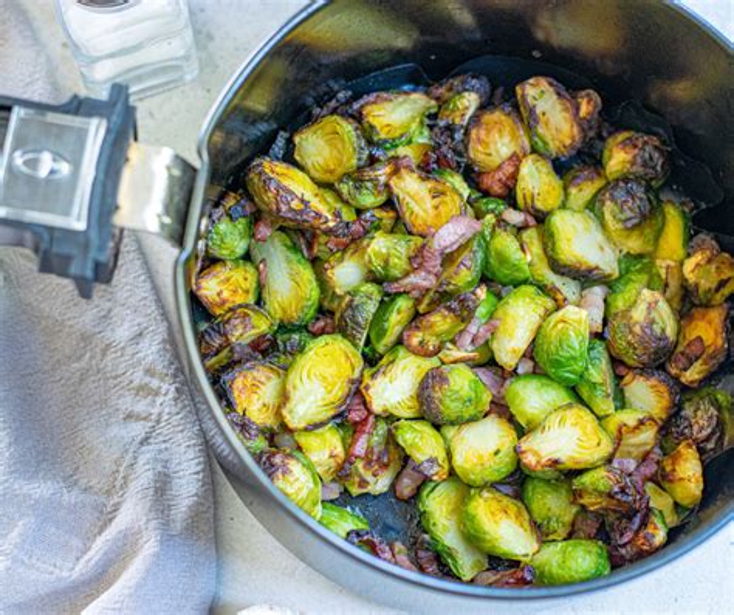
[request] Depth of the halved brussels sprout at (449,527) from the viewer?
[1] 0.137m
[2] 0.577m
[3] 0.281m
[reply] 2
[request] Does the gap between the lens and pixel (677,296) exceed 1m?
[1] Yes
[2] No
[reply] 2
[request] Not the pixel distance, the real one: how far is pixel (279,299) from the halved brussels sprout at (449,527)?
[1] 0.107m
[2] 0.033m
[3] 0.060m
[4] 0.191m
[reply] 1
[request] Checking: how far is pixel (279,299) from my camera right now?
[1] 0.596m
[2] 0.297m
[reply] 1
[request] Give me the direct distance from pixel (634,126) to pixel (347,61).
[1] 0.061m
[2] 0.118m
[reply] 2
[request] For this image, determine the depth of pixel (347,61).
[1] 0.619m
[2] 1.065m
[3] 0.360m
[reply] 1
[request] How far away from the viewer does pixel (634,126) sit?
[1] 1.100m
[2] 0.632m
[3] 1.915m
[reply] 2
